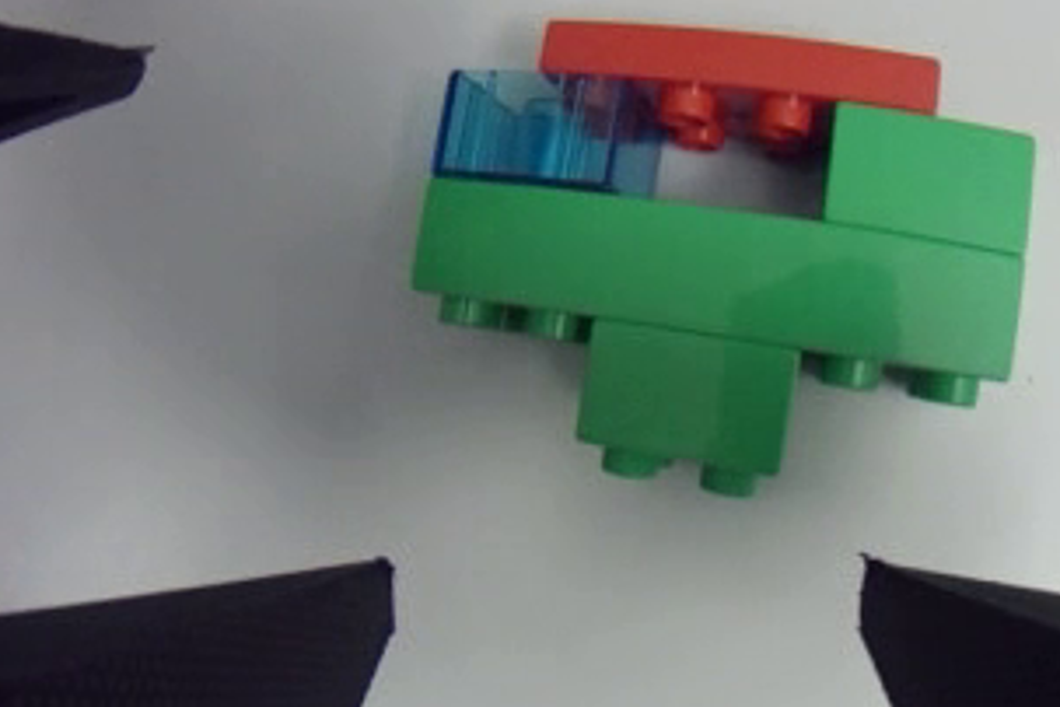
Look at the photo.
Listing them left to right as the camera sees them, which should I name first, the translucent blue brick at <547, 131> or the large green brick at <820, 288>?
the translucent blue brick

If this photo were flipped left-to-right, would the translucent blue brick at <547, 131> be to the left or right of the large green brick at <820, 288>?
right

